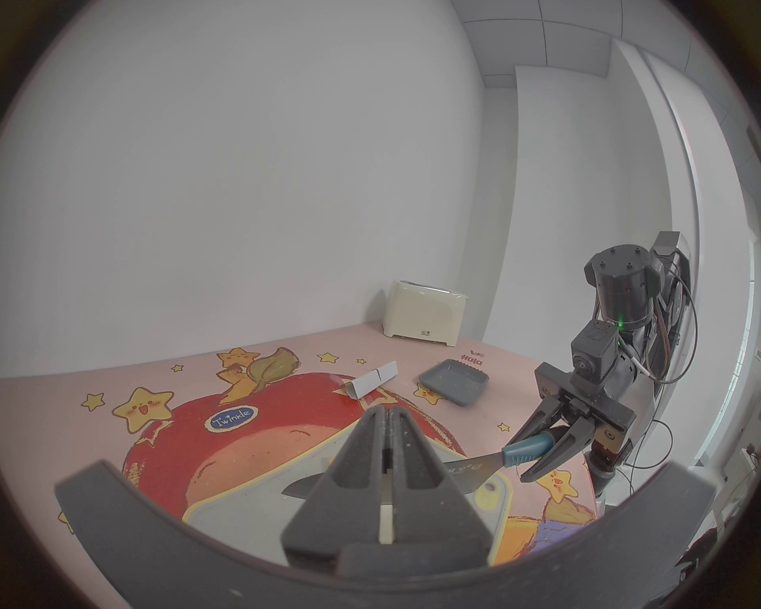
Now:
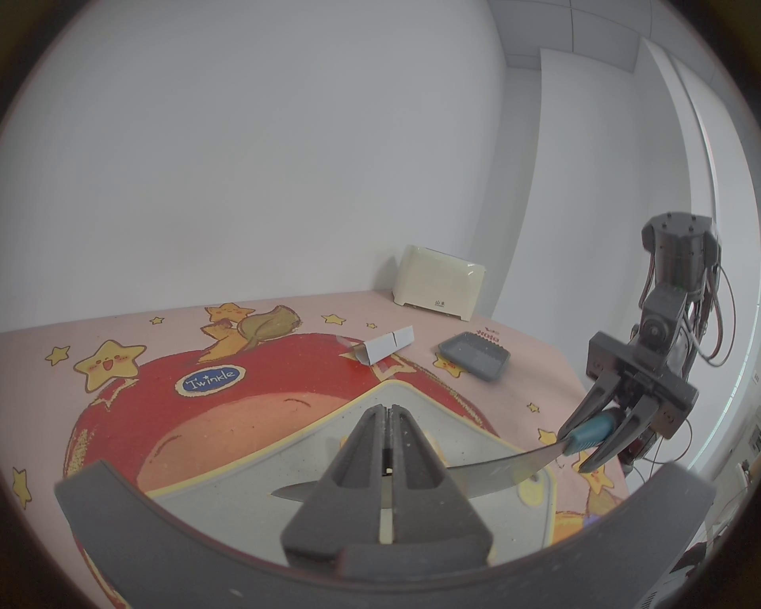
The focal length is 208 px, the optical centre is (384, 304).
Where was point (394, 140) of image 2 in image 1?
[375, 185]
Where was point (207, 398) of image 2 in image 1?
[231, 433]
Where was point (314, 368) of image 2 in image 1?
[312, 404]
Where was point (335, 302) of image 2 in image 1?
[329, 340]
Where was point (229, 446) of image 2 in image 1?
[252, 467]
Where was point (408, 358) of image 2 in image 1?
[391, 390]
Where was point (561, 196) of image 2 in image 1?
[543, 211]
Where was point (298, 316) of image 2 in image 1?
[297, 357]
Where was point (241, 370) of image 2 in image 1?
[255, 409]
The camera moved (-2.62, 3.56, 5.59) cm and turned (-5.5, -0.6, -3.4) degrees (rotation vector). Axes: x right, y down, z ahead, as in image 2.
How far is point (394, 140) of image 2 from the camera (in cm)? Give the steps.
In image 1: (375, 185)
Lens distortion: too large to triangulate
Estimated depth ~ 46.0 cm
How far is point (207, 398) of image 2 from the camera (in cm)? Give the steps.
In image 1: (231, 433)
Lens distortion: too large to triangulate
Estimated depth ~ 13.0 cm
